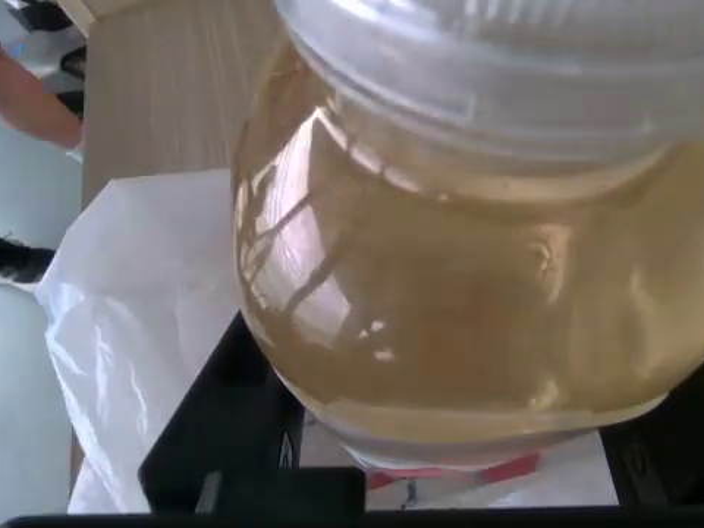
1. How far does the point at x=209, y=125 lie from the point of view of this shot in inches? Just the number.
14.3
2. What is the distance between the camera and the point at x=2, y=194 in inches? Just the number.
60.2
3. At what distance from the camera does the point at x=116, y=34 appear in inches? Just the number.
17.9
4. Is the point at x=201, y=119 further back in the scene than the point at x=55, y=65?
No
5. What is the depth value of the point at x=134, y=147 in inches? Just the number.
14.5
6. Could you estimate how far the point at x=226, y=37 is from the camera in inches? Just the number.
16.4
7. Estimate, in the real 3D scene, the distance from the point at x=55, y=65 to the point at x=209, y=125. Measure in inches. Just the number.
50.2
